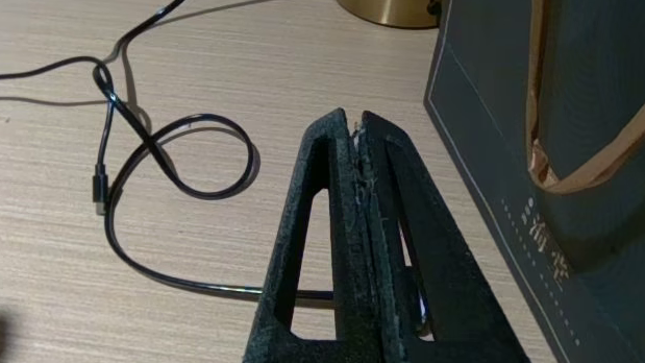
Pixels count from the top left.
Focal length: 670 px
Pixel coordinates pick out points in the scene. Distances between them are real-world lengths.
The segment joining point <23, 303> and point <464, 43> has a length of 28.1 cm.
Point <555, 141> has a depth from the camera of 31.1 cm.
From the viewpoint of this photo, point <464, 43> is 39.7 cm away.
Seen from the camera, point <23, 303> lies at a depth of 34.2 cm.
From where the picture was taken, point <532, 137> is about 30.0 cm away.
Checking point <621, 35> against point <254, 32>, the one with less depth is point <621, 35>.
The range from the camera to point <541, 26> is 28.3 cm.
